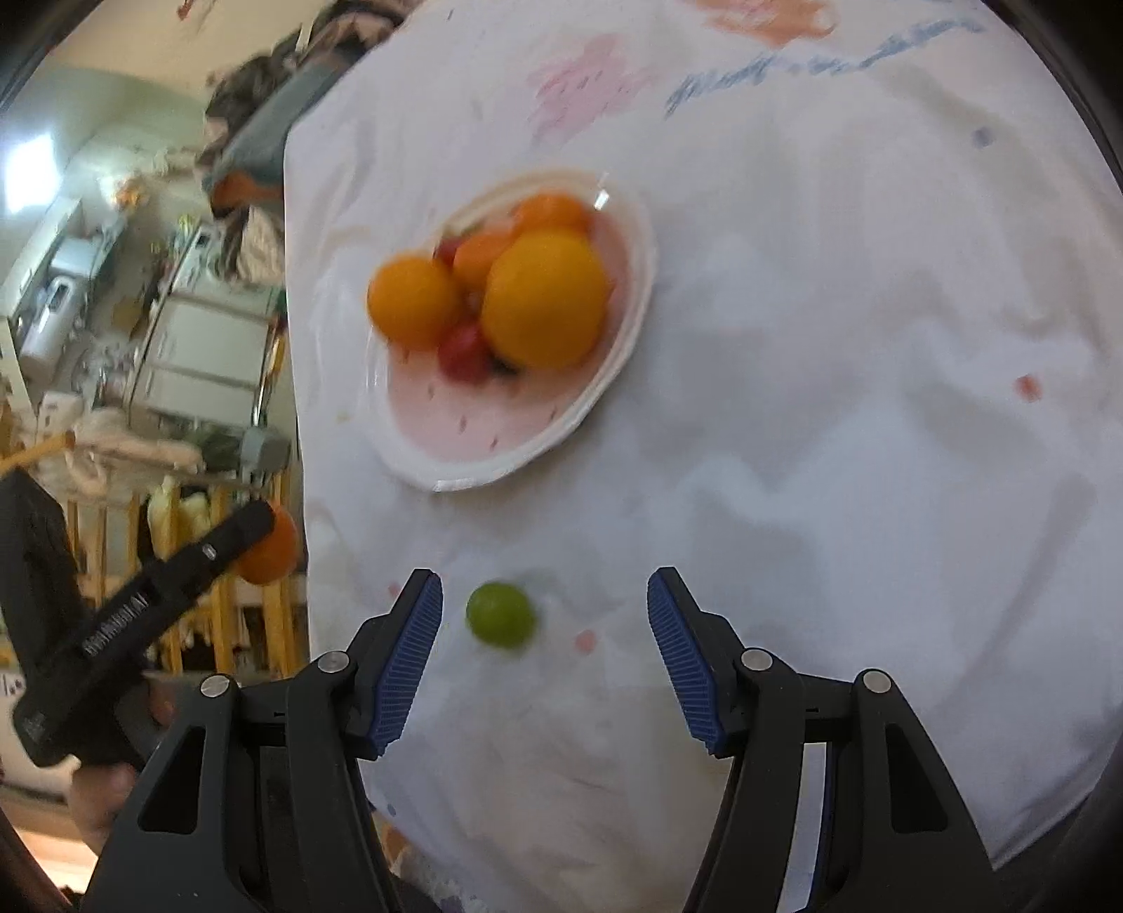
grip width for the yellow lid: not found
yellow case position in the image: not found
gripper opening for the tape: tape not found
small round green fruit visible: true
